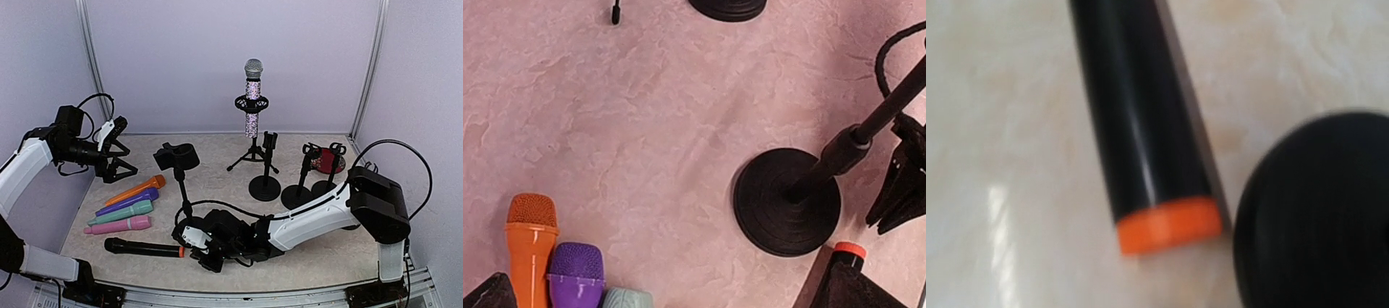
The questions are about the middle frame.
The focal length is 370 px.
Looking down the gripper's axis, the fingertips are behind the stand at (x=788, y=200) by 19.9 cm.
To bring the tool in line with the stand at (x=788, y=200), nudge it right.
